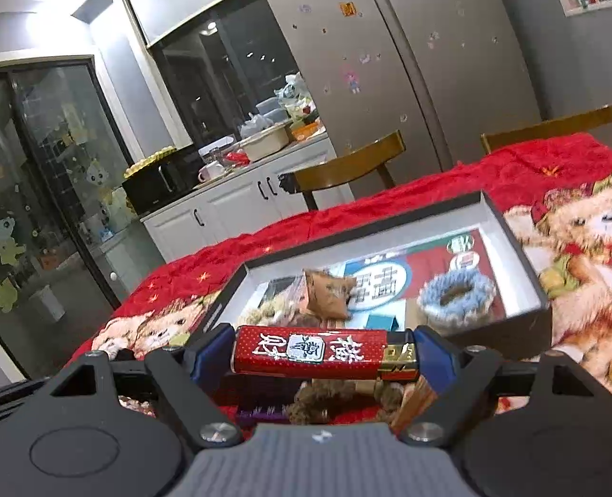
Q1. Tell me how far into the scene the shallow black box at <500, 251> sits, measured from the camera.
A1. Approximately 29 centimeters.

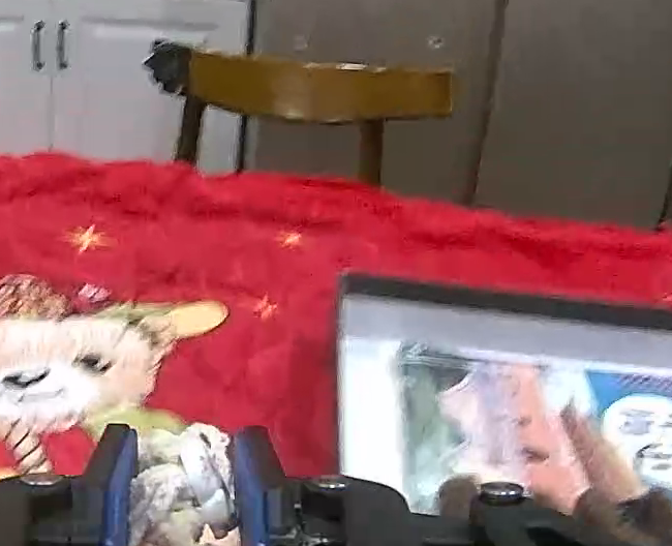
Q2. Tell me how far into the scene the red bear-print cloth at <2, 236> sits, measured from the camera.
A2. Approximately 47 centimeters.

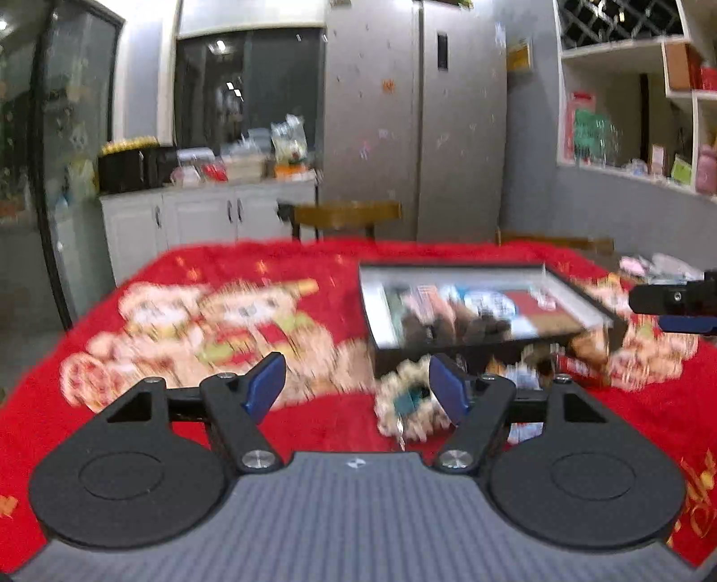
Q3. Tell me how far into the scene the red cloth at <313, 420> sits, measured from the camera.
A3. Approximately 25 centimeters.

